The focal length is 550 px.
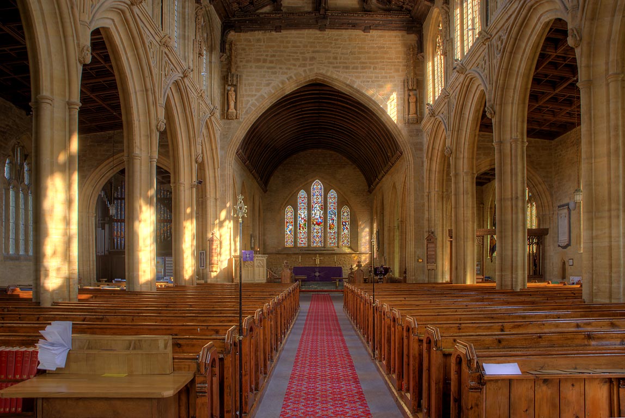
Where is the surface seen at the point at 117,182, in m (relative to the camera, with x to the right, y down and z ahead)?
(-8.41, -1.16, 23.56)

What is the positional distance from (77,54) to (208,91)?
985 cm

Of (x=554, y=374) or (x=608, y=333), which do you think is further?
(x=608, y=333)

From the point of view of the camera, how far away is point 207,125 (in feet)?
58.1

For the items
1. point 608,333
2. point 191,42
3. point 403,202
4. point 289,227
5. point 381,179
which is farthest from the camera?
point 289,227

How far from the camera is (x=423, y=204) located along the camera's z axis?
19.1 m

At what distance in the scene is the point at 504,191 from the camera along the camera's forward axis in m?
11.2

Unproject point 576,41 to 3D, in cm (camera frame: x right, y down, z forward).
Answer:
(380, -242, 789)

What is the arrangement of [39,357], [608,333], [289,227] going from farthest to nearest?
[289,227] > [608,333] > [39,357]

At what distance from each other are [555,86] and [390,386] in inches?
461

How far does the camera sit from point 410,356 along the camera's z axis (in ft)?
16.7

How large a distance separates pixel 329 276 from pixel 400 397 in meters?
23.4

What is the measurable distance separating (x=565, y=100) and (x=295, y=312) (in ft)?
32.8

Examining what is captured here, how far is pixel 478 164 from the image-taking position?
19.9 m

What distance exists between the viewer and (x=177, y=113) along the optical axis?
14.3m

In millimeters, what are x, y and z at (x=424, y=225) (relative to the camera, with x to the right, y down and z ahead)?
(3932, 564, 19219)

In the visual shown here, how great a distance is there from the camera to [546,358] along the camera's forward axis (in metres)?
3.48

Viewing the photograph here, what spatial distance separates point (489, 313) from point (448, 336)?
192 cm

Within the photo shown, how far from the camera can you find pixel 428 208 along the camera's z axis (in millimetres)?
18719

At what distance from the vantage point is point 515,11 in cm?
1037

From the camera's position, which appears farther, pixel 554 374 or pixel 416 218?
pixel 416 218

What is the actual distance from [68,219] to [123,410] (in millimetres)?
5574

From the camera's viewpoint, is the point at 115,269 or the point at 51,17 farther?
the point at 115,269
